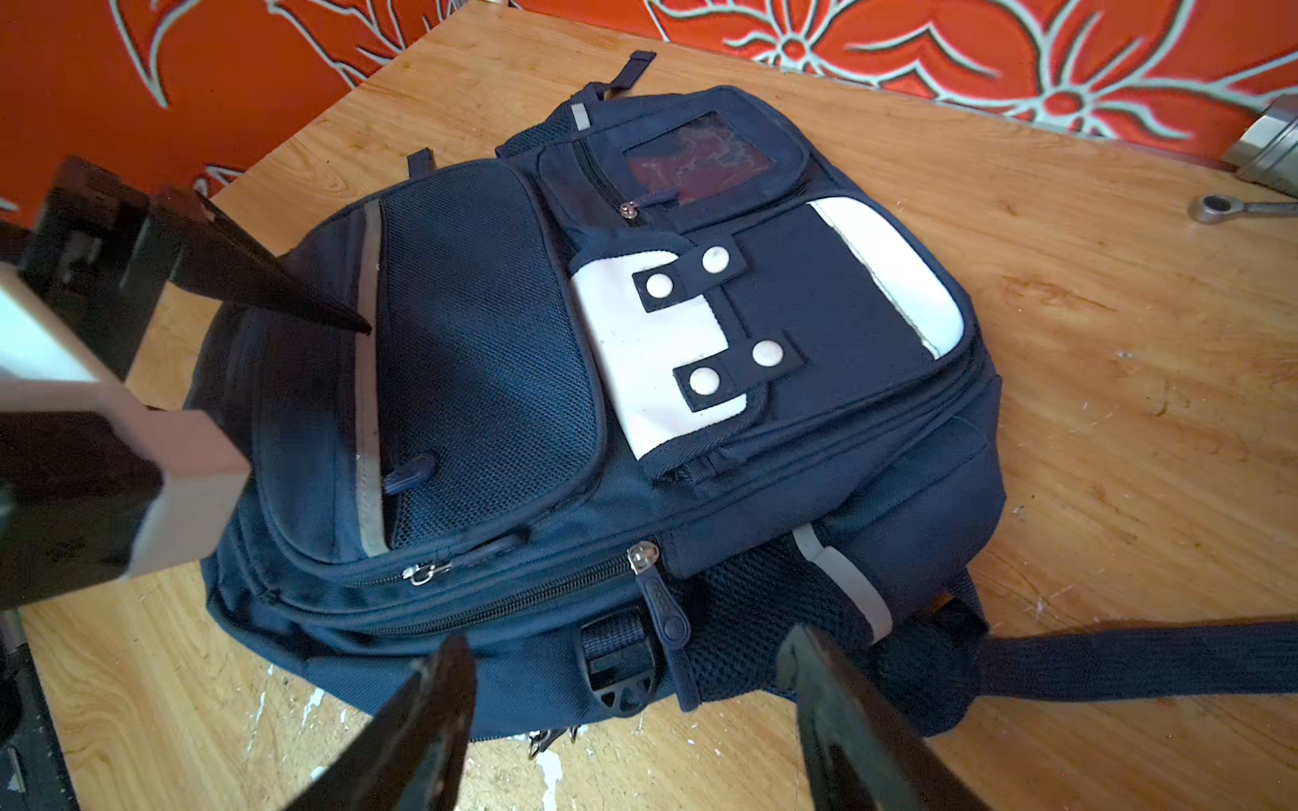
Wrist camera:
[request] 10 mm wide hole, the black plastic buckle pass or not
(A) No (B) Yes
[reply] (A)
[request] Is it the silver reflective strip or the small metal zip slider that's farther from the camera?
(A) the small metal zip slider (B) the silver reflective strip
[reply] (B)
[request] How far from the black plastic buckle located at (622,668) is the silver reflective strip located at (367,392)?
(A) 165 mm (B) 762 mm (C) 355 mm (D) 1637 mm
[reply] (A)
